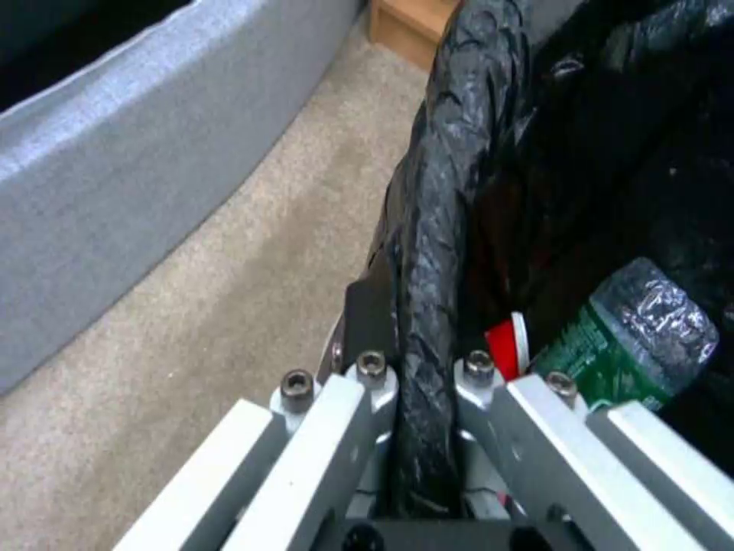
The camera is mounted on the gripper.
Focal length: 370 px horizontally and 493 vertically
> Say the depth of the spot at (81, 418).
380 mm.
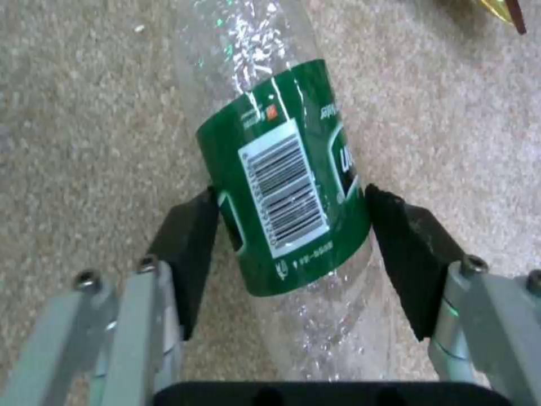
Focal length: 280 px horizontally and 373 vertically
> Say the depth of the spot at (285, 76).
108 mm.
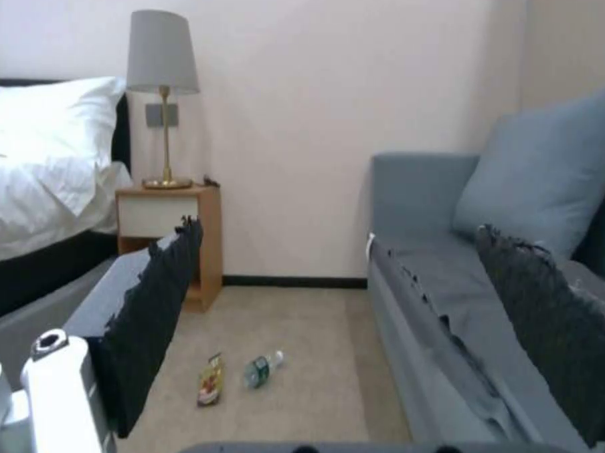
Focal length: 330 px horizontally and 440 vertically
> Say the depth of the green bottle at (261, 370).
1063 mm.
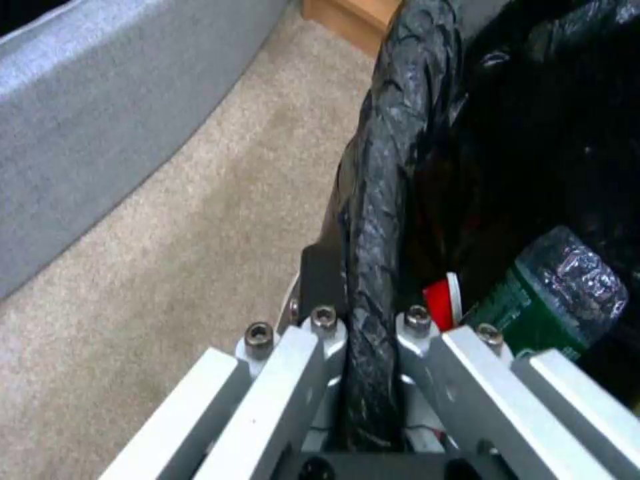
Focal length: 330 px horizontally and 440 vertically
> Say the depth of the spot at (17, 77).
289 mm.
